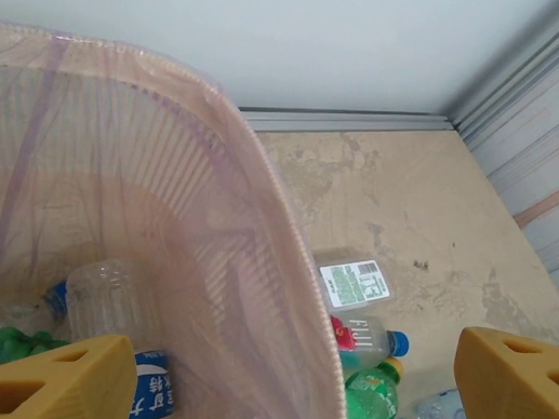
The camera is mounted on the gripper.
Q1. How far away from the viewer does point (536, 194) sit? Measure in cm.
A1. approx. 86.9 cm

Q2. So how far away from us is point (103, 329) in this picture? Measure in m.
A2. approx. 0.313 m

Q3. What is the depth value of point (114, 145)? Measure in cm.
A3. approx. 26.0 cm

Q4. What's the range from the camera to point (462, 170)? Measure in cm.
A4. approx. 85.9 cm

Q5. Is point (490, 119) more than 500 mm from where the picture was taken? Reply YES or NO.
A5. YES

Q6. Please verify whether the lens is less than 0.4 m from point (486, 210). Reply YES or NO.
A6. NO

